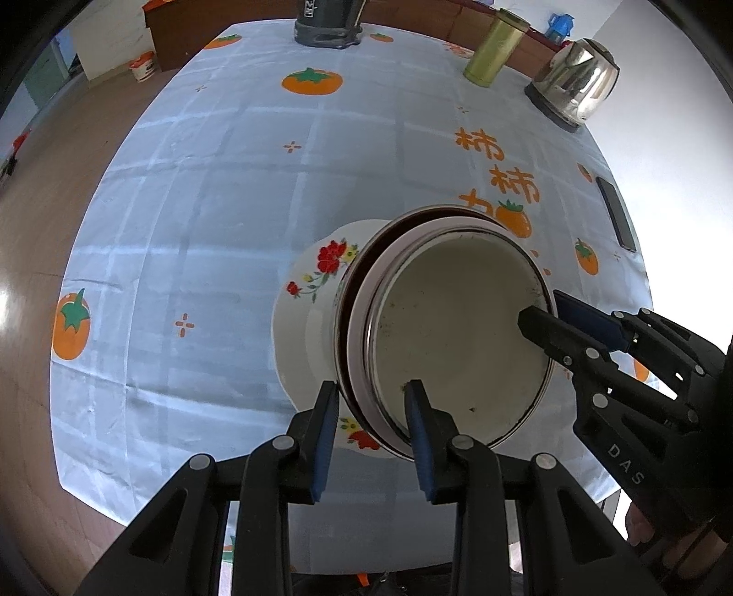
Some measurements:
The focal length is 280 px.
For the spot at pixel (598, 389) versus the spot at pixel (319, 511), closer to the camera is the spot at pixel (598, 389).
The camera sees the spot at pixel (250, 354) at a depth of 218 mm.
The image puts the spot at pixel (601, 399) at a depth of 75 mm.
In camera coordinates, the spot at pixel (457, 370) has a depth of 156 mm.
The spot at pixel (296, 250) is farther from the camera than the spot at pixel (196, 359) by 36 mm.
